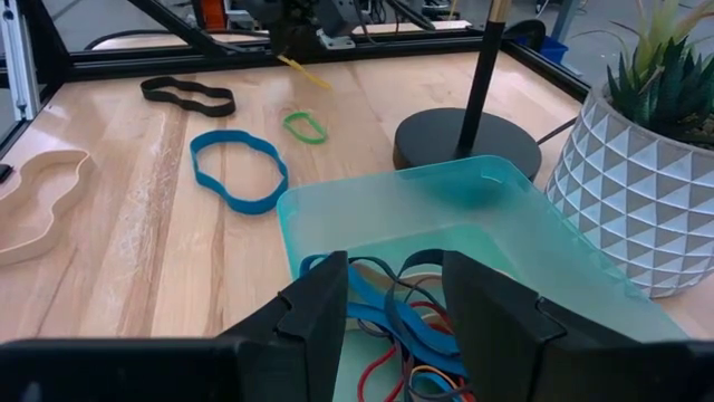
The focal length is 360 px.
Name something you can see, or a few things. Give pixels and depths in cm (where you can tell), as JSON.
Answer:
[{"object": "bin", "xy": [469, 207], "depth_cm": 33.6}, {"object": "rubber bands", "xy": [237, 168]}, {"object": "plant pot", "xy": [625, 190], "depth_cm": 23.2}]

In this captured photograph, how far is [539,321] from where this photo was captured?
0.211 ft

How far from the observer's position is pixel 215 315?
25.5 centimetres

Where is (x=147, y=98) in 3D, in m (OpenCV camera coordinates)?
(-0.288, -0.143, 0.488)

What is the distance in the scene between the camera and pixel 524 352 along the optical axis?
63mm

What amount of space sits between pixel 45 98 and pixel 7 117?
0.160ft

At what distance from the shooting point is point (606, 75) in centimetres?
25.6

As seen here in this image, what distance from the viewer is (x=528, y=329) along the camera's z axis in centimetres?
6.2

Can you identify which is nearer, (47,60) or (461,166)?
(461,166)

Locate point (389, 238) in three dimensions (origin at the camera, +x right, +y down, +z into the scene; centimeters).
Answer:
(2.6, 2.9, 31.5)

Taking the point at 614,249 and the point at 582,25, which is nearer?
the point at 614,249

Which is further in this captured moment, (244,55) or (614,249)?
(244,55)

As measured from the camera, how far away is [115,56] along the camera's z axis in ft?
1.82

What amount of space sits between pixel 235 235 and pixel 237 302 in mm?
68

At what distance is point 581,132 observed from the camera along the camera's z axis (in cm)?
26.0

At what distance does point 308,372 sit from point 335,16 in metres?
0.45

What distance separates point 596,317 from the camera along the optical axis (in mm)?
261

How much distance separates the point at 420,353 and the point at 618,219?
162 mm
